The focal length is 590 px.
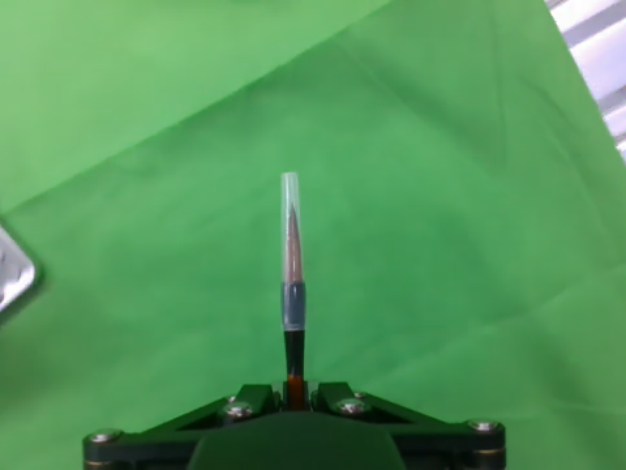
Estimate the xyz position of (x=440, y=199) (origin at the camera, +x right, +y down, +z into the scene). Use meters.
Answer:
(0.068, -0.019, 0.314)

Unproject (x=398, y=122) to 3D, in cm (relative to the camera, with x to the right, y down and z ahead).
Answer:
(4.5, -5.9, 30.9)

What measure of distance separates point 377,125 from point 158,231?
130 mm

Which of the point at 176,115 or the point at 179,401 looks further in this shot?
the point at 179,401

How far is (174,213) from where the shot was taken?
0.317 meters

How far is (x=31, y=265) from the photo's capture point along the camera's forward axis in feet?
1.031

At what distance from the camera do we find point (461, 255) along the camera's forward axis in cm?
31.8

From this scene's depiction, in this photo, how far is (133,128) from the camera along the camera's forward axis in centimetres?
31.0

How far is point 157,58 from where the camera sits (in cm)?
30.6

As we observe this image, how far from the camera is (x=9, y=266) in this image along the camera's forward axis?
12.32 inches

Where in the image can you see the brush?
(291, 294)

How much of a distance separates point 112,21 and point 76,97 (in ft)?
0.143

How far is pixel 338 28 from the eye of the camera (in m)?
0.302

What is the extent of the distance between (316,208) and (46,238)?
0.483 ft

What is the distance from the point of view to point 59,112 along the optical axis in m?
0.309

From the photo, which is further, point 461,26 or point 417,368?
point 417,368

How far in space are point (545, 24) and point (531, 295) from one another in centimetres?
14.1
